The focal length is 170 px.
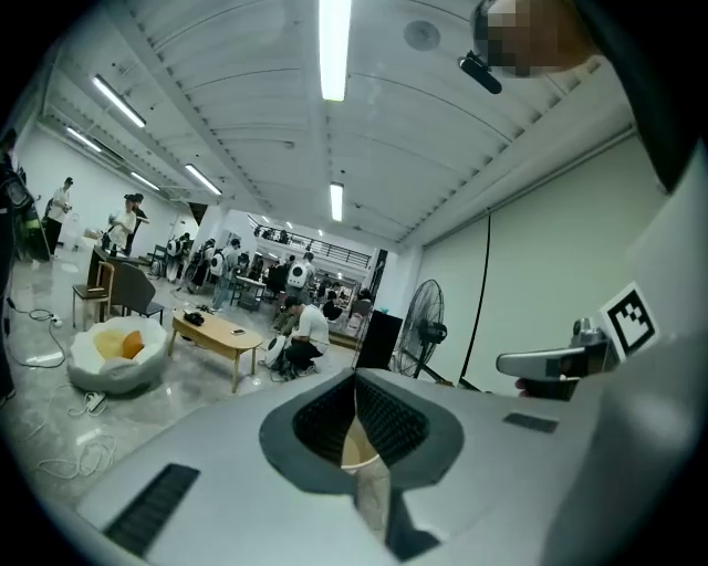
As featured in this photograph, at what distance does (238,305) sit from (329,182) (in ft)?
13.243

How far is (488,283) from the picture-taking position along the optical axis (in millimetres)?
1573

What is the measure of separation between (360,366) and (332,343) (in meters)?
1.847

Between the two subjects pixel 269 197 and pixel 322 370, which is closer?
pixel 322 370

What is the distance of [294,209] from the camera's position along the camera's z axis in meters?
4.293

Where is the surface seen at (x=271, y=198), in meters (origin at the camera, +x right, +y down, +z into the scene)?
(-2.202, -2.312, 3.910)

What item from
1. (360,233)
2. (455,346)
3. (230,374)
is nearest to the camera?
(230,374)

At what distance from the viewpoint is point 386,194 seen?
2665 millimetres

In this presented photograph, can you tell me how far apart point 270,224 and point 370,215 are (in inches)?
144.89

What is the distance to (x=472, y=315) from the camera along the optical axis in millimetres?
1684

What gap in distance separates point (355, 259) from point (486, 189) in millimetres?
4361

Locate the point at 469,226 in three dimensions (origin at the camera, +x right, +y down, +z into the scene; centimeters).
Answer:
(167.5, -85.8, 208.1)

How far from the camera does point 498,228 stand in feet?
5.037

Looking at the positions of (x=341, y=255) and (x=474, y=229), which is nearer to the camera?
(x=474, y=229)

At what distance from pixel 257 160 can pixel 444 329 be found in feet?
12.620

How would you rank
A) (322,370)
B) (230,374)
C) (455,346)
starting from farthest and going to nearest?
(322,370) > (455,346) > (230,374)

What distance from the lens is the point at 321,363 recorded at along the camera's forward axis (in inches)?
102.59

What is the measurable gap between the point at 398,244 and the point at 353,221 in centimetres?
143.7

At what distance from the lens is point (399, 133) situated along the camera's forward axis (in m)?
1.447

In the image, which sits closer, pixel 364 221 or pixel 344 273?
pixel 364 221

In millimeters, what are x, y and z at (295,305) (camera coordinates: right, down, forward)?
(-762, 272, 2112)

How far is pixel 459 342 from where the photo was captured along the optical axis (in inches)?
69.78

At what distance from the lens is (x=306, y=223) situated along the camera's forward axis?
4432mm
